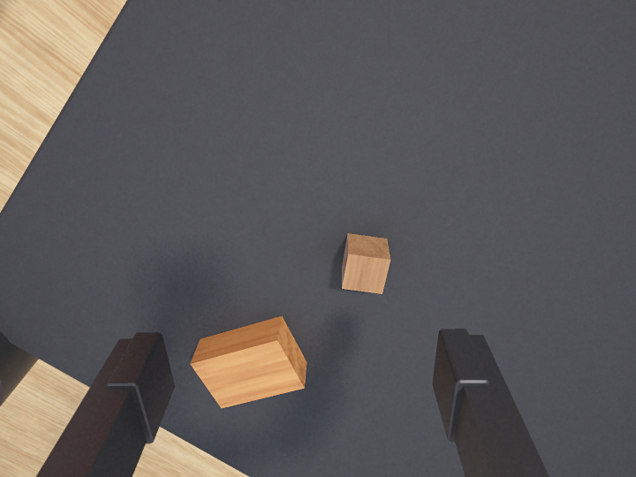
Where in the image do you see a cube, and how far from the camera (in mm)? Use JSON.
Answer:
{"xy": [365, 263], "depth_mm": 211}

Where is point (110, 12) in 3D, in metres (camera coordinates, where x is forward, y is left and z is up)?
(0.839, 0.383, 0.417)

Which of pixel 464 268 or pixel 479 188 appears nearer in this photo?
pixel 479 188

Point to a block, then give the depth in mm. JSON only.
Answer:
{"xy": [250, 363], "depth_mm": 246}

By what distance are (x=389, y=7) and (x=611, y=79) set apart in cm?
9.6

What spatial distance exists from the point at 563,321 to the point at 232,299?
0.181m

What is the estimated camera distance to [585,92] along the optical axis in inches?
7.42

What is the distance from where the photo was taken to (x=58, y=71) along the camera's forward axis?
0.896 metres

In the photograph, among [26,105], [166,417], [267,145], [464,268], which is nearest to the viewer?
[267,145]

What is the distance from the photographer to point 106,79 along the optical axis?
7.69 inches

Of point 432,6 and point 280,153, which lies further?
point 280,153

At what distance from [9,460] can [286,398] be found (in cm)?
174.3

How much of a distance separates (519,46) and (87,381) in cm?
30.2

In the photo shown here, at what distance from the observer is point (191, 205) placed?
0.732 feet

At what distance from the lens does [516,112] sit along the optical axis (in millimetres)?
194

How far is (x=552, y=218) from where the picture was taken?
0.217 meters

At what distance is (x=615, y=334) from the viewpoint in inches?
9.82

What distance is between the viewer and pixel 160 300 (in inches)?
9.98

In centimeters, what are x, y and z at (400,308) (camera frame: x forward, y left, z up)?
(24.8, -4.5, -3.8)
